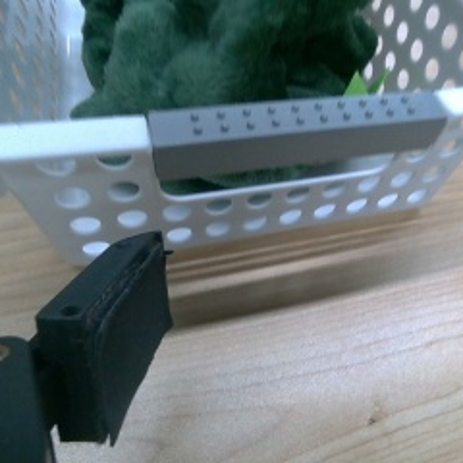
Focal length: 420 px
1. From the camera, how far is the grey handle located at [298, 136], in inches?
From where the picture was taken, the grey handle located at [298, 136] is about 4.1 inches away.
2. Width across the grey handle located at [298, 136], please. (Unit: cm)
The real-world width of the grey handle located at [298, 136] is close to 1.6 centimetres.
